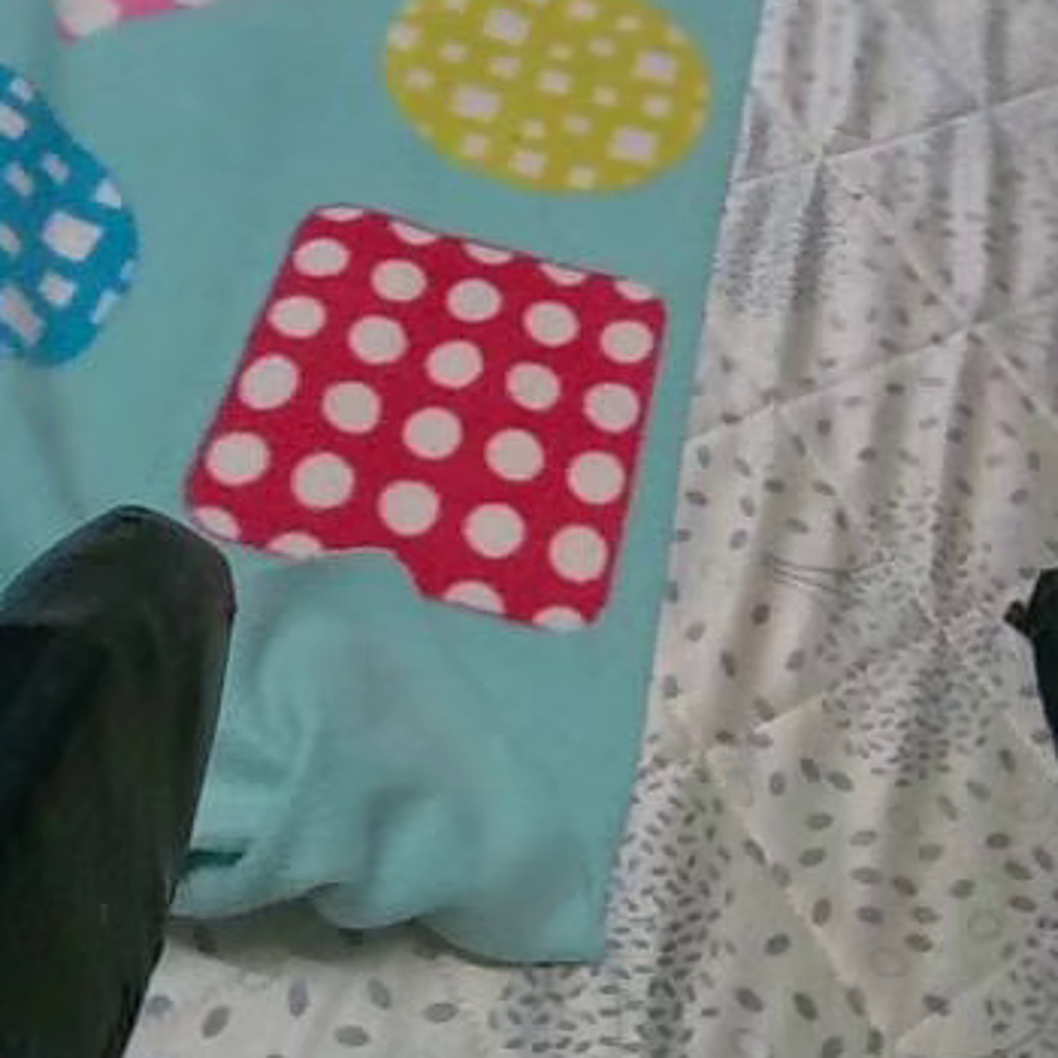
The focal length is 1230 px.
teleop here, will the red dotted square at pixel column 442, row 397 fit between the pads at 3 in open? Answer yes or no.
no
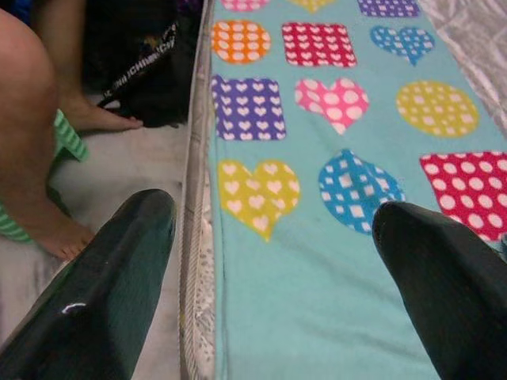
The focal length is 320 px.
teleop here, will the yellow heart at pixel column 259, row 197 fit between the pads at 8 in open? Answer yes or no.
yes
